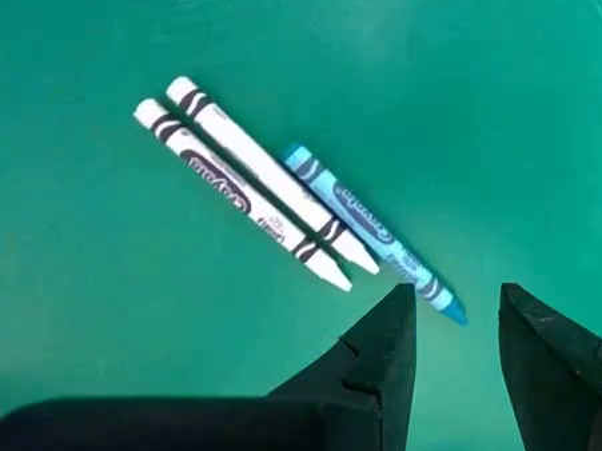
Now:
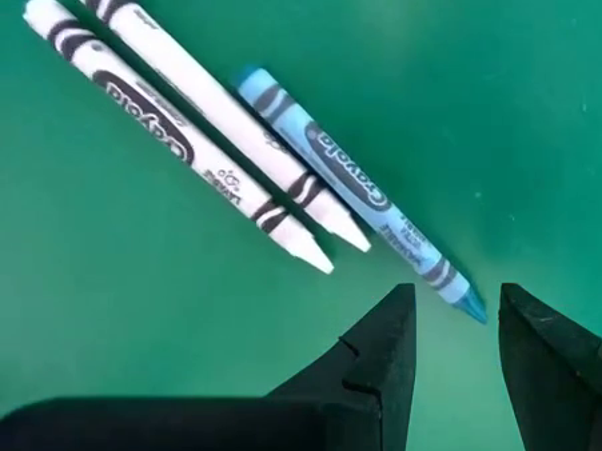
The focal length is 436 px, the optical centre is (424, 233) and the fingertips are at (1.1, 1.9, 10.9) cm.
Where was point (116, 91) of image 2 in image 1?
[197, 163]
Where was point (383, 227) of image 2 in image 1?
[389, 256]
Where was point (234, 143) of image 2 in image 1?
[280, 198]
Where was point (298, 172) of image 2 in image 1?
[327, 218]
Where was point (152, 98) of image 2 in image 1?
[222, 167]
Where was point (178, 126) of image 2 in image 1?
[240, 186]
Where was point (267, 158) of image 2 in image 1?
[304, 207]
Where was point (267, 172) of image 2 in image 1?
[304, 218]
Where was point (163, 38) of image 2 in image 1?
[232, 126]
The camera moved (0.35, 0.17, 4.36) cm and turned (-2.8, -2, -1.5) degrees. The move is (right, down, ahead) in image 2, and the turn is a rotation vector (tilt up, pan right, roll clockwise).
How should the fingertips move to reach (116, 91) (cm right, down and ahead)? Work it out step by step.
In image 1: (197, 163)
Lens distortion: small
Without the rotation = (197, 163) rotated by (2.8, 2, 1.5) degrees = (216, 137)
Parallax in x = 216 - 116 = 100 px
Pixels from centre = 216 - 424 = -208 px
Depth = (focal length · move right - pixels from centre · move ahead) / parallax = (436 · 0.35 - (-208) · 4.36) / 100 = (152.6 - (-906.88)) / 100 = 1059.48 / 100 = 10.6 cm
Right of the camera = (x - centre x) · depth / focal length = (116 - 424) · 10.6 / 436 = -7.5 cm
Down from the camera = (y - centre y) · depth / focal length = (91 - 233) · 10.6 / 436 = -3.5 cm
Offset = (right, down, depth) - fingertips = (-7.5, -3.5, 10.6) - (1.1, 1.9, 10.9) = (-8.6, -5.4, -0.3) cm
Between the fingers? no
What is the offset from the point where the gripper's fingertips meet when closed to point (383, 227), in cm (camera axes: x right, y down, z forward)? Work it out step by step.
In image 1: (389, 256)
Lens distortion: small
Without the rotation = (389, 256) rotated by (2.8, 2, 1.5) degrees = (404, 234)
Parallax in x = 404 - 383 = 21 px
Pixels from centre = 404 - 424 = -20 px
Depth = (focal length · move right - pixels from centre · move ahead) / parallax = (436 · 0.35 - (-20) · 4.36) / 21 = (152.6 - (-87.2)) / 21 = 239.8 / 21 = 11.4 cm
Right of the camera = (x - centre x) · depth / focal length = (383 - 424) · 11.4 / 436 = -1.1 cm
Down from the camera = (y - centre y) · depth / focal length = (227 - 233) · 11.4 / 436 = -0.2 cm
Offset = (right, down, depth) - fingertips = (-1.1, -0.2, 11.4) - (1.1, 1.9, 10.9) = (-2.2, -2.1, 0.5) cm
Between the fingers? maybe
